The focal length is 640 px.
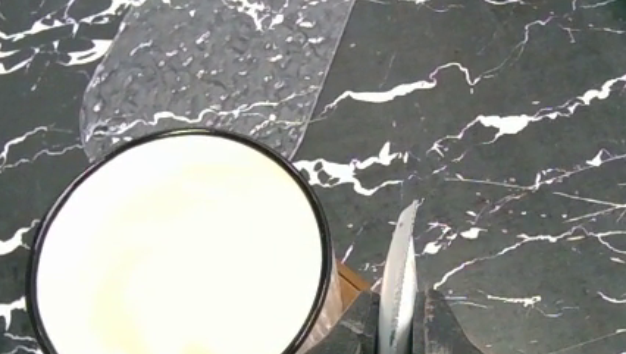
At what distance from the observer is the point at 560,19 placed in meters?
0.369

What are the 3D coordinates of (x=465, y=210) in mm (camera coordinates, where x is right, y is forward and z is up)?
(79, 325, -17)

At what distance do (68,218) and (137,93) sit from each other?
0.569ft

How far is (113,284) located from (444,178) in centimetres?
18.8

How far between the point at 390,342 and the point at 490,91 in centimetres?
27.0

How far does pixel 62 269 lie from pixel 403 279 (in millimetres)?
121

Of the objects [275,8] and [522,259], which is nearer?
[522,259]

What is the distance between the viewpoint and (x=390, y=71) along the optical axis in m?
0.363

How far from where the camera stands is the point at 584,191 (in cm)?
32.3

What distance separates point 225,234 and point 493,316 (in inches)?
6.28

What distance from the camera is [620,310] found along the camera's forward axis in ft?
0.969

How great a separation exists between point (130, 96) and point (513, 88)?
21.0cm

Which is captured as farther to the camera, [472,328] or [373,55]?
[373,55]

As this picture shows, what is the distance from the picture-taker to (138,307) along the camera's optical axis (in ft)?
0.639

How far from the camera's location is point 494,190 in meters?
0.328

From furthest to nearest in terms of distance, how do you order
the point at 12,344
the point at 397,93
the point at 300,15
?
the point at 300,15 > the point at 397,93 > the point at 12,344

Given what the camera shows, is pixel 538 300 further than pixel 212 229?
Yes

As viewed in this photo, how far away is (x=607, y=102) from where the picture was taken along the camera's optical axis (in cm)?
34.4

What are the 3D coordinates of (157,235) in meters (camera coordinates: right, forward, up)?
(-0.046, 0.204, -0.018)

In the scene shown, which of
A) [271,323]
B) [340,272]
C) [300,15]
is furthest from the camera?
[300,15]

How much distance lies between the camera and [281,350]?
18.4 centimetres

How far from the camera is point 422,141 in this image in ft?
1.128

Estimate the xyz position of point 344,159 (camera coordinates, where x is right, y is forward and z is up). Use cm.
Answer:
(1.8, 34.3, 0.9)
